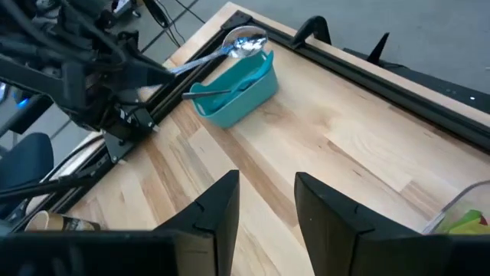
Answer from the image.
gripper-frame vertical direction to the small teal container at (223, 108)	Down.
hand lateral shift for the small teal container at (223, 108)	46 millimetres to the left.
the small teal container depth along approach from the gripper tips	313 millimetres.
